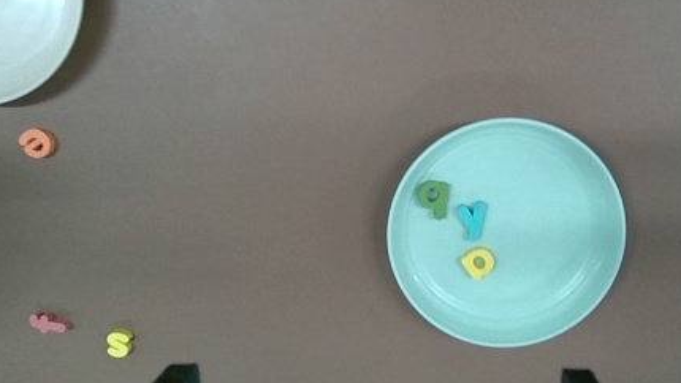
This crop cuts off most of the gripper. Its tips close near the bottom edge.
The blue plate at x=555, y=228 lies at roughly 53 cm from the camera.
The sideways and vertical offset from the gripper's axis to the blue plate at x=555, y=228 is 12 cm right and 4 cm down.
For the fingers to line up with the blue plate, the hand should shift 12 cm right.
